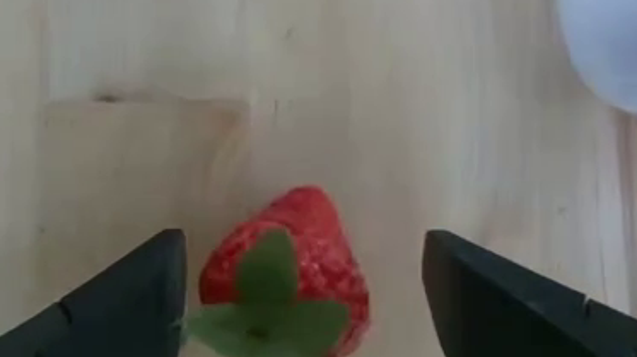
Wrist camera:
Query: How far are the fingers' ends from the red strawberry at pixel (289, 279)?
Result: 13 mm, roughly.
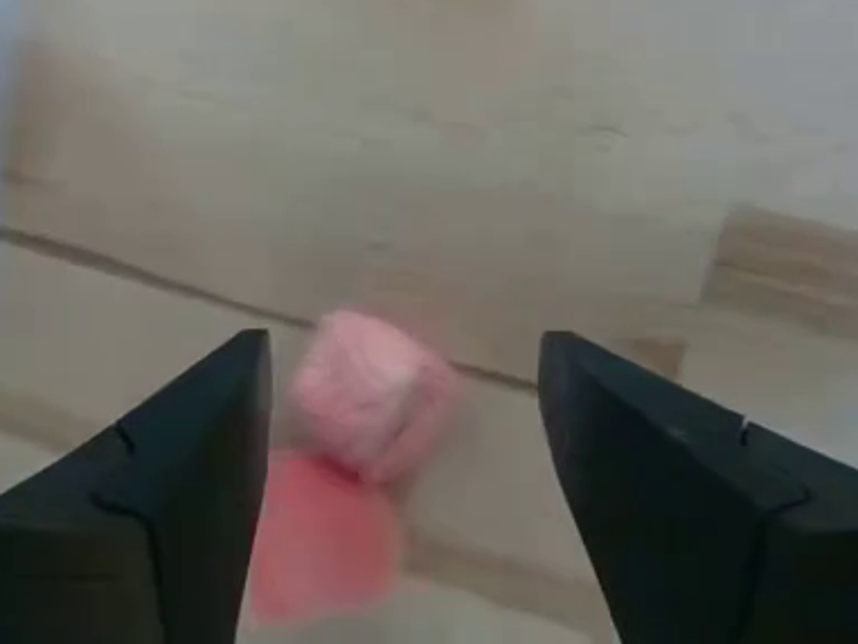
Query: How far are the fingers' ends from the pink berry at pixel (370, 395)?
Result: 22 mm, roughly.
